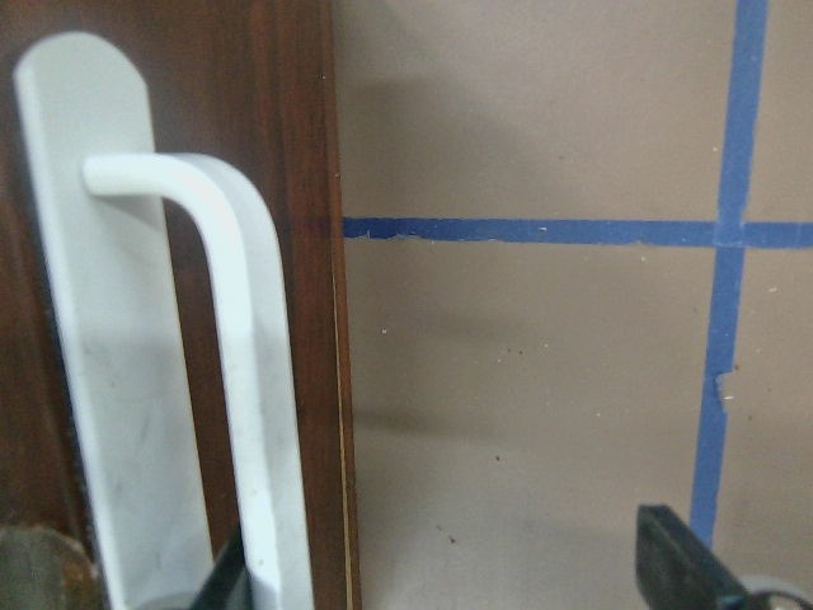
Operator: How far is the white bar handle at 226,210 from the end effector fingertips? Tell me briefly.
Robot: Measured from the fingertips, the white bar handle at 226,210 is 10.4 centimeters away.
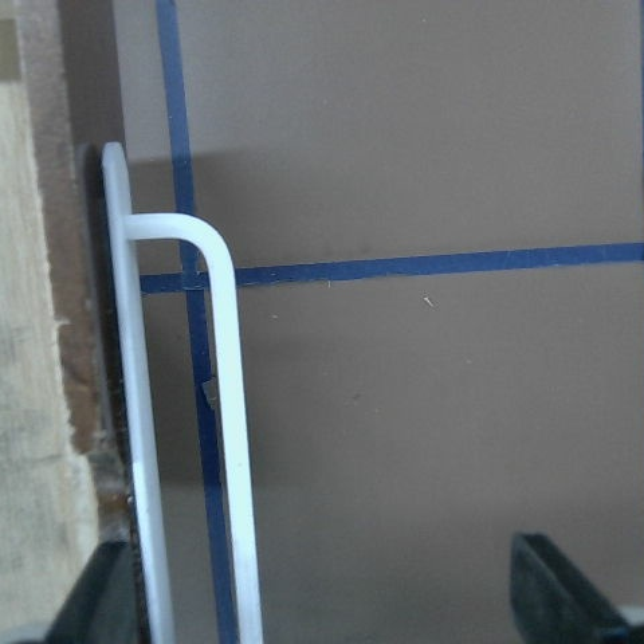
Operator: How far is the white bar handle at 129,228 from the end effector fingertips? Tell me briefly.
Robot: Measured from the fingertips, the white bar handle at 129,228 is 9.6 centimeters away.
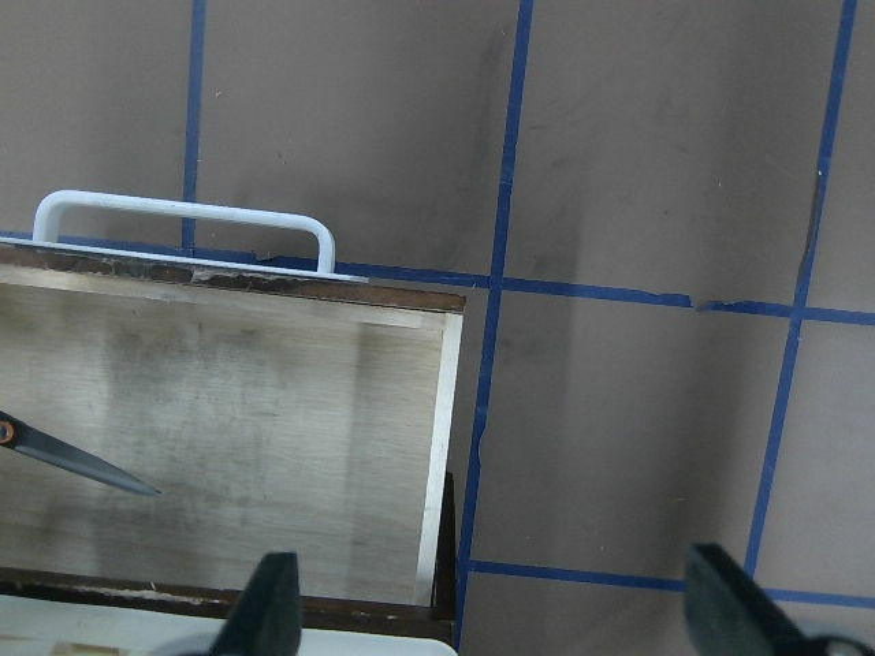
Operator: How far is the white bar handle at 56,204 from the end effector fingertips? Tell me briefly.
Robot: Measured from the fingertips, the white bar handle at 56,204 is 32.2 centimeters away.
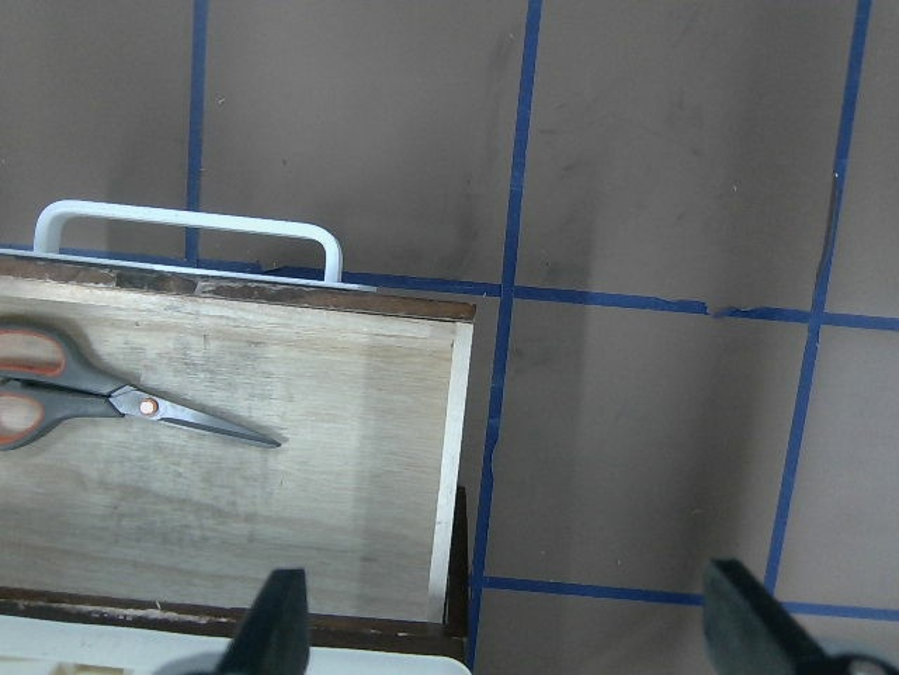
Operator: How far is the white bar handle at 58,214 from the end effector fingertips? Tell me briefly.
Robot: Measured from the fingertips, the white bar handle at 58,214 is 32.5 centimeters away.
